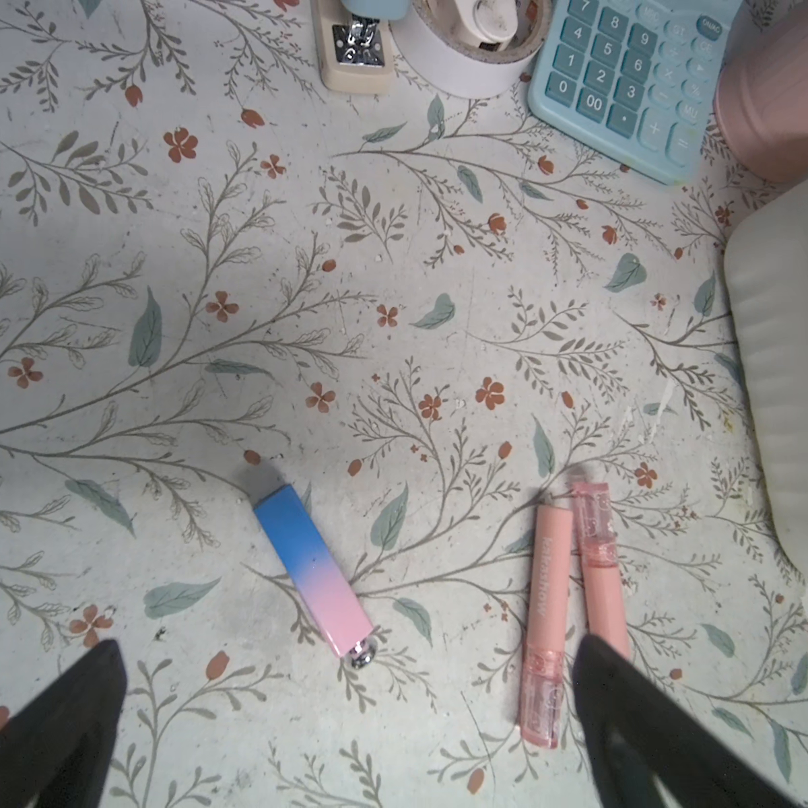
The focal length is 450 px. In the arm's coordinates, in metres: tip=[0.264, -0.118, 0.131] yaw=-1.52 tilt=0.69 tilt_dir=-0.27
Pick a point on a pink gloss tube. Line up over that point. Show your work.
Pink gloss tube: at (554, 520)
Going straight down, the gripper lands at: (287, 579)
Offset right in the image ≈ 0.133 m
Offset up in the image ≈ 0.019 m
Image right, in the arm's axes = (cos(yaw), sin(yaw)) = (cos(-1.52), sin(-1.52)) = (0.051, -0.999)
Image up, in the arm's axes = (-sin(yaw), cos(yaw)) = (0.999, 0.051)
Move = offset right × image right + offset up × image up = 0.133 × (0.051, -0.999) + 0.019 × (0.999, 0.051) = (0.026, -0.132) m
Goal = tip + move = (0.264, -0.118) + (0.026, -0.132) = (0.290, -0.250) m
Distance to move = √(0.026² + (-0.132)²) = 0.135 m
Lined up before the move (within 0.02 m)? 0.135 ≥ 0.02, so no
